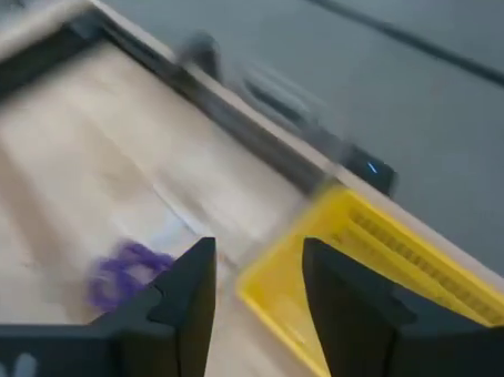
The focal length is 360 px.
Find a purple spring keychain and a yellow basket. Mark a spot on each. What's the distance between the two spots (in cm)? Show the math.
Purple spring keychain: at (121, 275), depth ≈ 29.0 cm
Yellow basket: at (341, 220), depth ≈ 28.4 cm
Gap in the image plane ≈ 18.0 cm
Depth gap = 29.0 - 28.4 = 0.6 cm
Distance = sqrt(gap in the image plane^2 + depth gap^2) = sqrt(18.0^2 + 0.6^2) = 18.0 cm
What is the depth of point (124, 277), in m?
0.289
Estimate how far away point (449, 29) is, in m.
1.724
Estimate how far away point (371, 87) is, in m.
1.574
